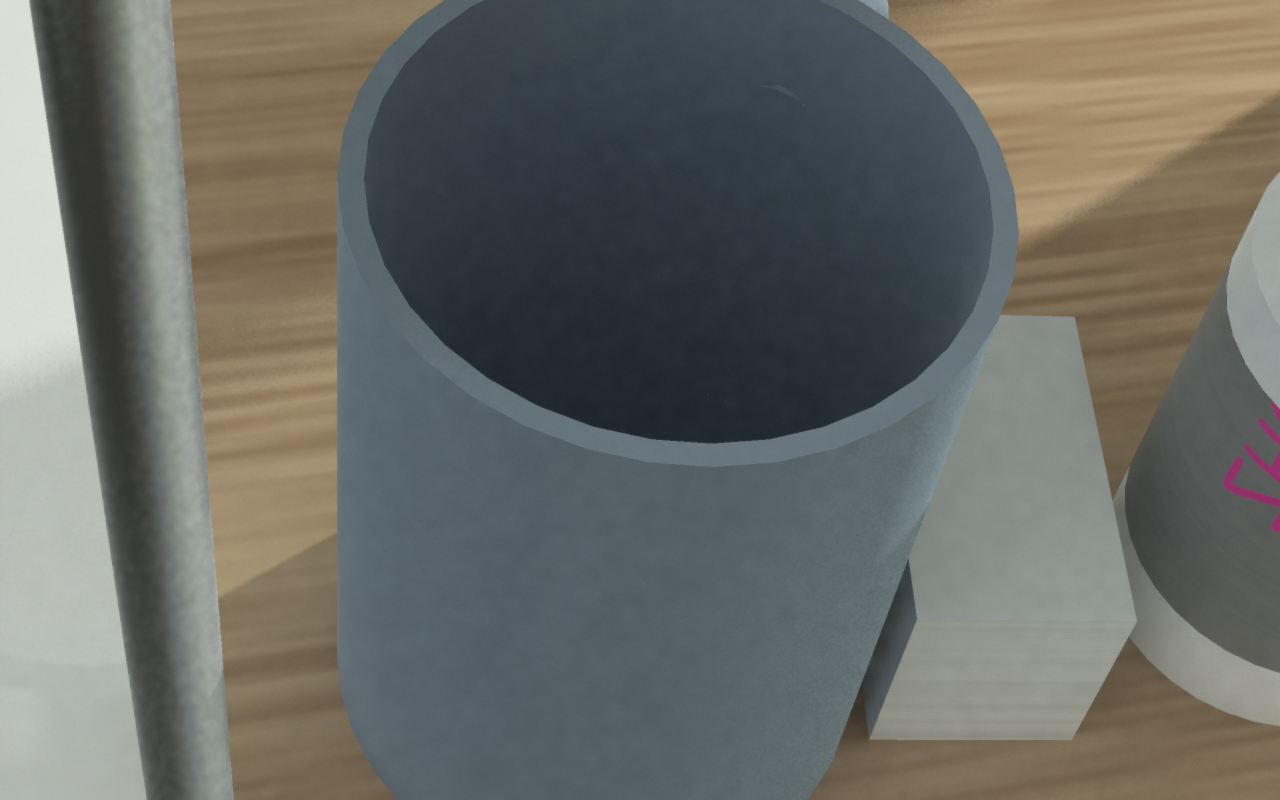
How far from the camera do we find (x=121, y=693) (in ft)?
2.109

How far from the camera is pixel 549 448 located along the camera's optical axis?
24.7cm

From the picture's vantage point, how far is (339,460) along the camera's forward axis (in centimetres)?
30.2

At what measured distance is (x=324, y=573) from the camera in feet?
1.173

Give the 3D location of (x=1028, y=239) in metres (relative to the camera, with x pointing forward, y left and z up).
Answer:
(0.414, -0.070, 0.029)

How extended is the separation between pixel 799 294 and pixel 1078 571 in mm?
56

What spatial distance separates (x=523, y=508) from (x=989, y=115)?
0.660ft

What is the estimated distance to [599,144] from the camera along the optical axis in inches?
12.40

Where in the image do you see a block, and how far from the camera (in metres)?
[1009, 561], 0.329 metres

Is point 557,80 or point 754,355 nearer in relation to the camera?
point 557,80

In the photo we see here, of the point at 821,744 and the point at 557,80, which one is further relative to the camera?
the point at 821,744

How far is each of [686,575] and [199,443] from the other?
0.261 feet

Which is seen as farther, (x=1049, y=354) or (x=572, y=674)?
(x=1049, y=354)

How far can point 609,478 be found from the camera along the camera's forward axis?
24.8 cm

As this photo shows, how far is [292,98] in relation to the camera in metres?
0.415

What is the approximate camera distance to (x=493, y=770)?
0.309 meters

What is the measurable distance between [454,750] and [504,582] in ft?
0.157

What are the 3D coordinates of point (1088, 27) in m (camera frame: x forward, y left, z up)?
(0.448, -0.087, 0.072)
